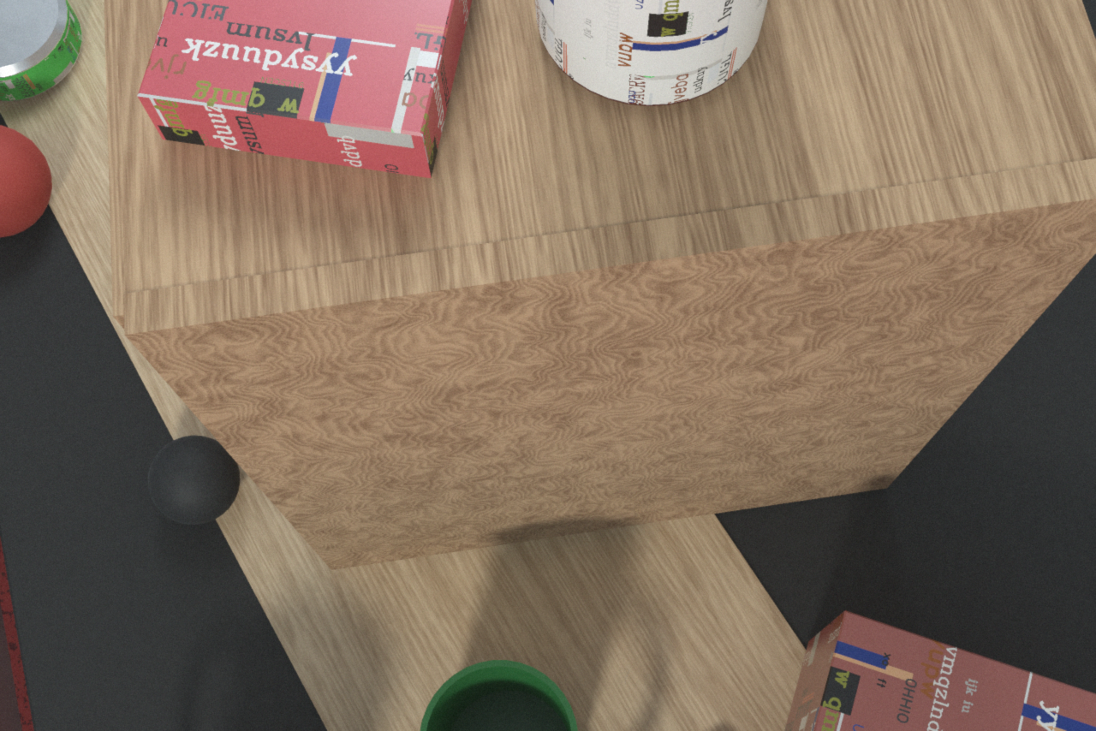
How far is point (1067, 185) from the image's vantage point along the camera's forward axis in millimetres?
398

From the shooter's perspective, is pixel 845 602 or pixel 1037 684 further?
pixel 845 602

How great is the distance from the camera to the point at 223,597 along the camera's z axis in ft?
2.346

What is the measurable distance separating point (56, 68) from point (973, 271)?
24.28 inches

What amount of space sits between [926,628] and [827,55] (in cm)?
39.4

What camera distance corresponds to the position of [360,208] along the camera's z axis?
400 mm

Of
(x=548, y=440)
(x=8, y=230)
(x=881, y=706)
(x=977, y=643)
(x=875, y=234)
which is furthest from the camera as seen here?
(x=8, y=230)

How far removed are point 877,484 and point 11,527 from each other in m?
0.491

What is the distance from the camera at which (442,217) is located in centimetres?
39.8

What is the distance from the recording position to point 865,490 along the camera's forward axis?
727mm

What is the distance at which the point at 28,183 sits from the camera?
29.74 inches

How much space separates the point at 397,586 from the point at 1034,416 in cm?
38.0

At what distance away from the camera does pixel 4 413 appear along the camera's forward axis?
75.5cm

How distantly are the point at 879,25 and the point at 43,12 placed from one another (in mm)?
590

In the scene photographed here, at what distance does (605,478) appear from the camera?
61.9 centimetres

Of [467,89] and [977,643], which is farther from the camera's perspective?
[977,643]

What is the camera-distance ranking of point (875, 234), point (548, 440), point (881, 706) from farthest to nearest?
point (881, 706)
point (548, 440)
point (875, 234)

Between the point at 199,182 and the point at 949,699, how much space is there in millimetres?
408

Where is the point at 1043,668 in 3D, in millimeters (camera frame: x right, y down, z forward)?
(268, 164, 694)

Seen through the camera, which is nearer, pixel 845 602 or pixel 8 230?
pixel 845 602

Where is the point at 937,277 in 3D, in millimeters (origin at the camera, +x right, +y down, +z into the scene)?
(133, -30, 438)

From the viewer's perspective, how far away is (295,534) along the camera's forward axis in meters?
0.725

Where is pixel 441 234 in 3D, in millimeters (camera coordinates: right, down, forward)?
(-33, -40, 396)
